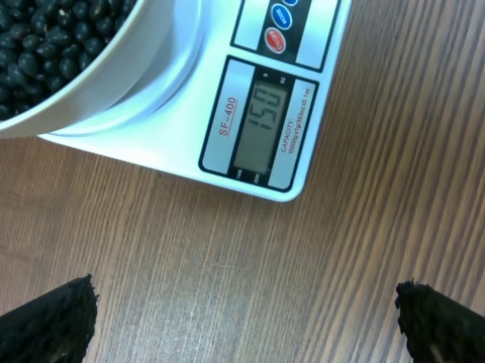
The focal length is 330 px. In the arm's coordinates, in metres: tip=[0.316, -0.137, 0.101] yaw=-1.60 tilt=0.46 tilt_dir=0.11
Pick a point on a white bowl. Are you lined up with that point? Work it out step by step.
White bowl: at (98, 87)
Spot straight below the gripper: (265, 236)
Gap right in the picture ≈ -0.056 m
Gap up in the picture ≈ 0.066 m
Picture right, in the arm's axes = (cos(yaw), sin(yaw)) = (cos(-1.60), sin(-1.60)) = (-0.029, -1.000)
Picture up, in the arm's axes = (-sin(yaw), cos(yaw)) = (1.000, -0.029)
Move = gap right × picture right + gap up × picture up = -0.056 × (-0.029, -1.000) + 0.066 × (1.000, -0.029) = (0.068, 0.054) m
Goal = tip + move = (0.316, -0.137) + (0.068, 0.054) = (0.384, -0.083) m
Distance to move = √(0.068² + 0.054²) = 0.087 m
Lined up (within 0.02 m)? 0.087 ≥ 0.02, so no
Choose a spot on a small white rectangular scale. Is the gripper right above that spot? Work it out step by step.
Small white rectangular scale: at (228, 136)
Spot straight below the gripper: (265, 236)
Gap right in the picture ≈ -0.021 m
Gap up in the picture ≈ 0.060 m
Picture right, in the arm's axes = (cos(yaw), sin(yaw)) = (cos(-1.60), sin(-1.60)) = (-0.029, -1.000)
Picture up, in the arm's axes = (-sin(yaw), cos(yaw)) = (1.000, -0.029)
Move = gap right × picture right + gap up × picture up = -0.021 × (-0.029, -1.000) + 0.060 × (1.000, -0.029) = (0.061, 0.019) m
Goal = tip + move = (0.316, -0.137) + (0.061, 0.019) = (0.377, -0.118) m
Distance to move = √(0.061² + 0.019²) = 0.064 m
Lined up (within 0.02 m)? 0.064 ≥ 0.02, so no
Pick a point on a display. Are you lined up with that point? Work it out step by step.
Display: at (262, 122)
Spot straight below the gripper: (265, 236)
Gap right in the picture ≈ -0.002 m
Gap up in the picture ≈ 0.068 m
Picture right, in the arm's axes = (cos(yaw), sin(yaw)) = (cos(-1.60), sin(-1.60)) = (-0.029, -1.000)
Picture up, in the arm's axes = (-sin(yaw), cos(yaw)) = (1.000, -0.029)
Move = gap right × picture right + gap up × picture up = -0.002 × (-0.029, -1.000) + 0.068 × (1.000, -0.029) = (0.068, 0.000) m
Goal = tip + move = (0.316, -0.137) + (0.068, 0.000) = (0.384, -0.137) m
Distance to move = √(0.068² + 0.000²) = 0.068 m
Lined up (within 0.02 m)? 0.068 ≥ 0.02, so no
